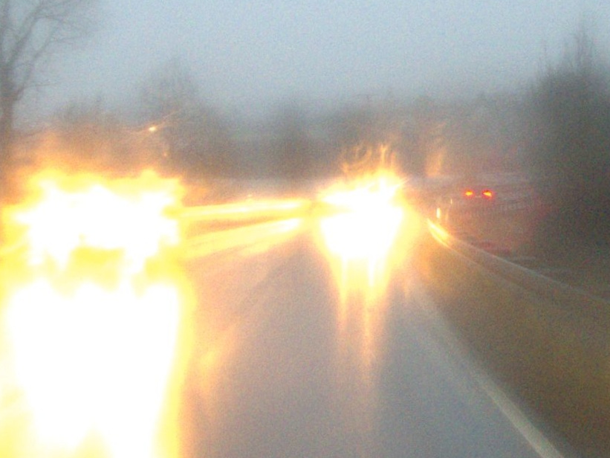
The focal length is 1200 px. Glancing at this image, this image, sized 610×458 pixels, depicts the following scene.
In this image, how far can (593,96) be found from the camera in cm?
3808

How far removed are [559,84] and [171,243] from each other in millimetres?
21260

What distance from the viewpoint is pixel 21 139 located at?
65438mm

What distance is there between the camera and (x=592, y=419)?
832 cm

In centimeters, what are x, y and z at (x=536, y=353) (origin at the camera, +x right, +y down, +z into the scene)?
(228, 116, 1188)

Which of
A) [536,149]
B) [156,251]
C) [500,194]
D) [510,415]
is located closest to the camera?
[510,415]

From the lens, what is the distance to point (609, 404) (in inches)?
345

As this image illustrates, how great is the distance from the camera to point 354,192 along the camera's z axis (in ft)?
211

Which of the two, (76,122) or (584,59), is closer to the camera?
(584,59)

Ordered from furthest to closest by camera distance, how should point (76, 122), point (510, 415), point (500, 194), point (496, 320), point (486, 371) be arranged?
point (500, 194) → point (76, 122) → point (496, 320) → point (486, 371) → point (510, 415)

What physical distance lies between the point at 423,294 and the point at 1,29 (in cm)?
5220

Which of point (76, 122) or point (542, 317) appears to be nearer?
point (542, 317)

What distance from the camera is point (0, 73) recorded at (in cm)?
6483

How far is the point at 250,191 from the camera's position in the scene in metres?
49.6

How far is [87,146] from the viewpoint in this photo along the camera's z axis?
159 ft

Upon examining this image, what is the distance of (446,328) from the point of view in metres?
13.6

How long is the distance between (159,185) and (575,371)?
477 inches

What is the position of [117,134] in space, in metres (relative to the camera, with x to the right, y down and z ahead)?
(-7.78, -3.74, 49.72)

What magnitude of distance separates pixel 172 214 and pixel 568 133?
2151cm

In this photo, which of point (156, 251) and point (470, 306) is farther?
point (156, 251)

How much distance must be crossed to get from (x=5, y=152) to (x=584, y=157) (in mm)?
36970

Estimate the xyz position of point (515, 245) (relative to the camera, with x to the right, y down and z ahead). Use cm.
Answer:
(271, 20, 1546)

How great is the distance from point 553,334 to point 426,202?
12072 mm
